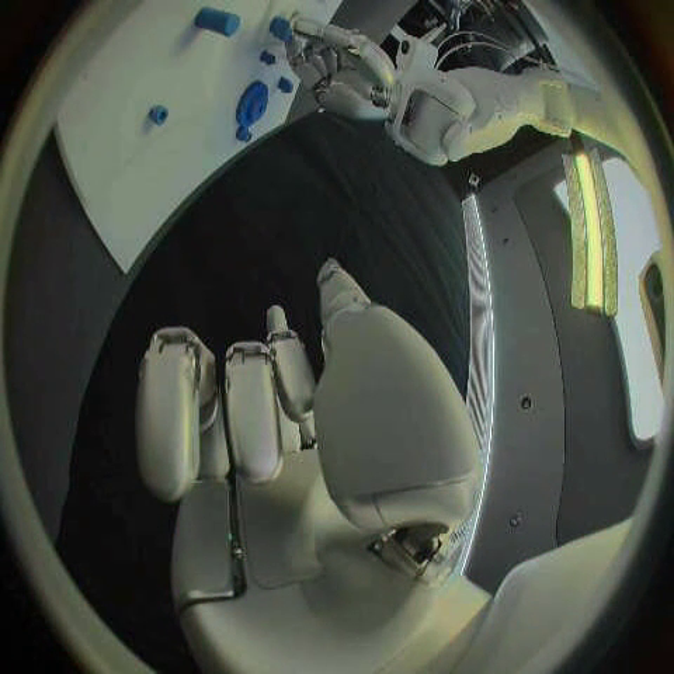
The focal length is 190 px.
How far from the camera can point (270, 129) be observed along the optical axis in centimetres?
27.9

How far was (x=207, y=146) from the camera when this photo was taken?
0.17m

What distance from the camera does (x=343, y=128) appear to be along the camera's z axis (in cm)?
91.8

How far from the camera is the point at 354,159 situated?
90.0cm

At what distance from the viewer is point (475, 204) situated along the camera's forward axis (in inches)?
73.33

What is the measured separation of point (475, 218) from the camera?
1777 millimetres

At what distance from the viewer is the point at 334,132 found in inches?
33.96
